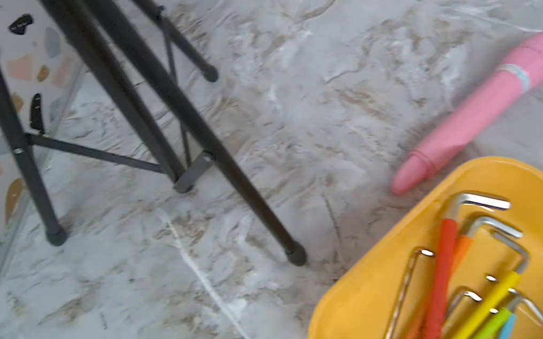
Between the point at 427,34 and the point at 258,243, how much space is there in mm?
321

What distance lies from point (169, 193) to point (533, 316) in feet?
1.187

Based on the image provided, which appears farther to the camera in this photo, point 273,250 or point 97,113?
point 97,113

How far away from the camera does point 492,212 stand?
34.6cm

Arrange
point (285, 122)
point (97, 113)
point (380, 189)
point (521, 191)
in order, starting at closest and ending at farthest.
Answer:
point (521, 191)
point (380, 189)
point (285, 122)
point (97, 113)

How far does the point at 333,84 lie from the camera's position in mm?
436

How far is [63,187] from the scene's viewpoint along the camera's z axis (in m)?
0.414

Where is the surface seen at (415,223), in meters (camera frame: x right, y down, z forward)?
(0.125, 0.045, 0.314)

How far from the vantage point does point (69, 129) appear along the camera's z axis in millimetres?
447

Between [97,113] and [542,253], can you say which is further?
[97,113]

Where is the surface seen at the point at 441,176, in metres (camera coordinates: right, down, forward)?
(0.175, 0.008, 0.372)

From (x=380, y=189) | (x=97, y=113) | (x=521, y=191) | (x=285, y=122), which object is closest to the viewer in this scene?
(x=521, y=191)

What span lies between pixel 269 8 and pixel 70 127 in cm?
29.9

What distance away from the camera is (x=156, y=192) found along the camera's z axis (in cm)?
39.9

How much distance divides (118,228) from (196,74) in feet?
0.663

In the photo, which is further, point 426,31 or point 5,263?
point 426,31

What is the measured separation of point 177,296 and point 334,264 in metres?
0.156

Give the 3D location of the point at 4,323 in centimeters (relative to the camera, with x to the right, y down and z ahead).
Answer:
(-27.0, 14.6, 35.8)

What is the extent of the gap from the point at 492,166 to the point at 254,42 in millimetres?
311

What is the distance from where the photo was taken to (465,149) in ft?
1.253

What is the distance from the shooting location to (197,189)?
1.298ft

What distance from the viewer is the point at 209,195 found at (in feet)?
1.282

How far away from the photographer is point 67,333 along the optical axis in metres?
0.347
